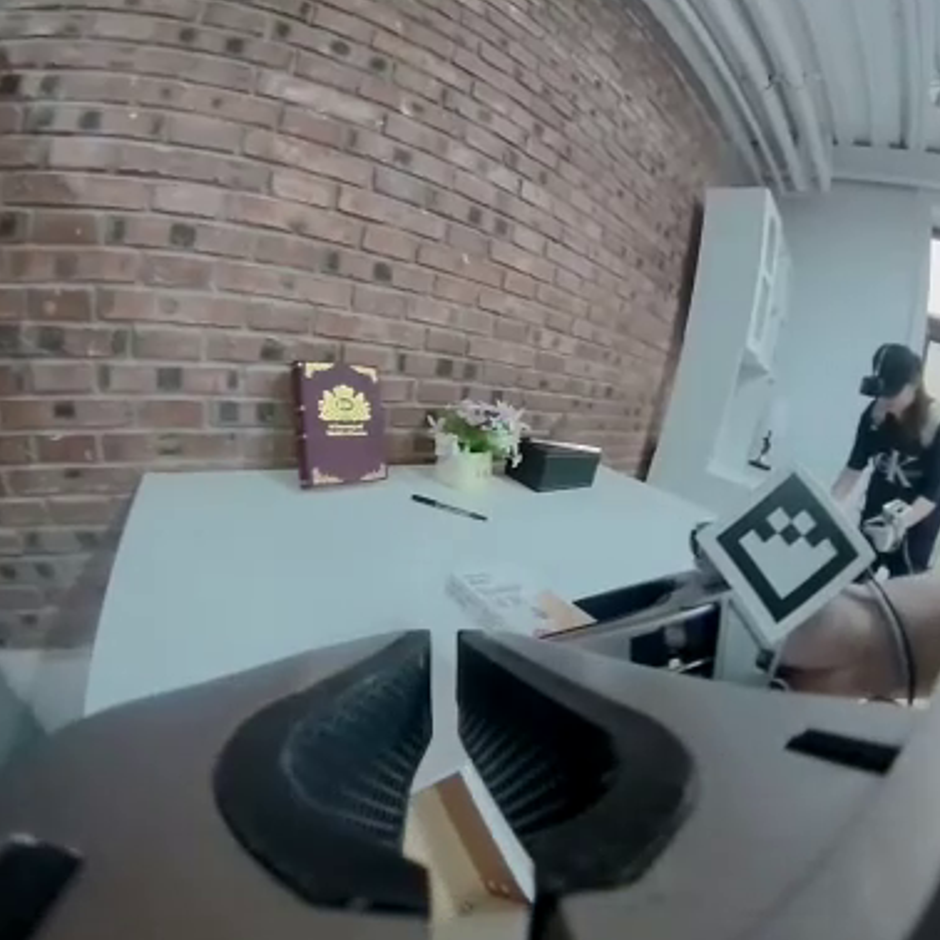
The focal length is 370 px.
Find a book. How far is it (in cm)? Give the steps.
Location: (341, 421)
Endpoints: (336, 364), (344, 483)
Size in pixels = √((344 - 336)² + (483 - 364)²) = 119 px
True size ≈ 21.7 cm
Distance from the camera = focal length · true size / size in pixels = 370 · 21.7 / 119 = 67.5 cm
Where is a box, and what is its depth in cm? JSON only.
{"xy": [550, 463], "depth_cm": 80.0}
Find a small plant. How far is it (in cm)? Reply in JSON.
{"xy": [463, 428], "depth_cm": 75.7}
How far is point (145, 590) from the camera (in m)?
0.324
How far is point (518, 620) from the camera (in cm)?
23.7
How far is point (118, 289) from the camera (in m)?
0.457
